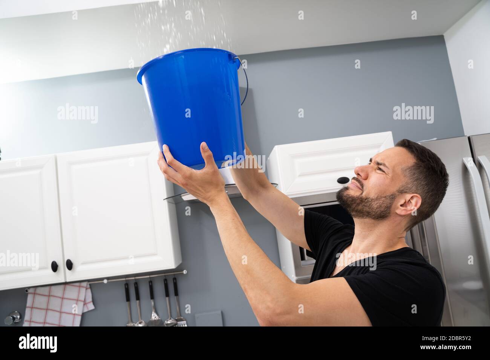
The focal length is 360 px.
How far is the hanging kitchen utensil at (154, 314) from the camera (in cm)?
229.3
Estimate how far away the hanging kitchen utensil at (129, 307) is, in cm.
231.8
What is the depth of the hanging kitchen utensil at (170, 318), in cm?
229.3
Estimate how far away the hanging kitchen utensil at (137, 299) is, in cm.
231.8
